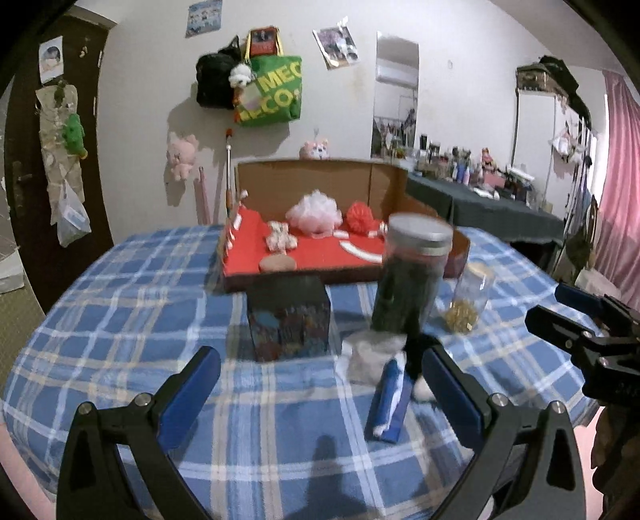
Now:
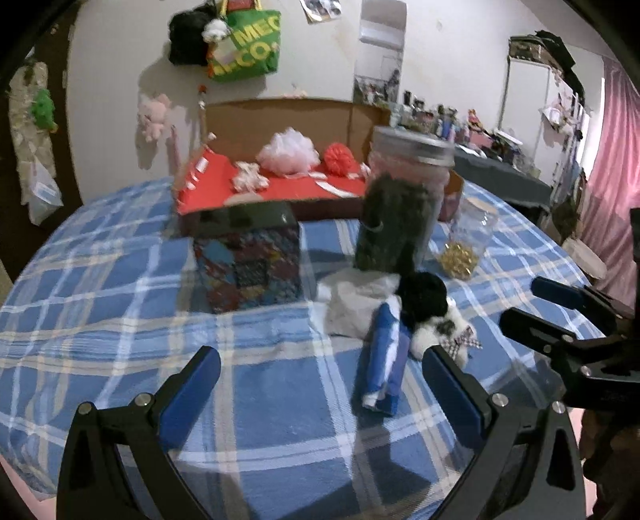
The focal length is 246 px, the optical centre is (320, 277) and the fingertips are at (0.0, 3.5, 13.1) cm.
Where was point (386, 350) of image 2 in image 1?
[393, 395]
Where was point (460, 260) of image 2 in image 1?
[462, 317]
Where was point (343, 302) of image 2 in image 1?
[361, 357]
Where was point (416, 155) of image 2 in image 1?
[420, 248]
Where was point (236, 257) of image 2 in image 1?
[281, 324]
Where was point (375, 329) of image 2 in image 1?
[385, 378]
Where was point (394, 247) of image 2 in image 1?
[403, 312]
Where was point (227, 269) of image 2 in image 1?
[273, 331]
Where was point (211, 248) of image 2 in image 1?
[263, 316]
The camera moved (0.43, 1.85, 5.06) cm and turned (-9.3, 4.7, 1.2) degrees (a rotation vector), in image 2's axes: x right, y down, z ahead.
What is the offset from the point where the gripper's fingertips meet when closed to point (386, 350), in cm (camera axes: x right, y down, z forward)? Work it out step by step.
In image 1: (393, 395)
Lens distortion: too large to triangulate
Estimated depth ≈ 13.8 cm
Right of the camera ≈ 3.9 cm
Down from the camera ≈ 4.3 cm
Offset = (right, down, depth) - fingertips = (3.9, 4.3, 13.8) - (0.0, 3.5, 13.1) = (3.9, 0.8, 0.7) cm
Would closing now pinch that exact spot? maybe
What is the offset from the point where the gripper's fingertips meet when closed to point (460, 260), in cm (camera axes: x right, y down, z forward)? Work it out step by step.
In image 1: (462, 317)
Lens distortion: too large to triangulate
Estimated depth ≈ 21.4 cm
Right of the camera ≈ 13.8 cm
Down from the camera ≈ -1.7 cm
Offset = (right, down, depth) - fingertips = (13.8, -1.7, 21.4) - (0.0, 3.5, 13.1) = (13.8, -5.2, 8.3) cm
Would closing now pinch that exact spot? no
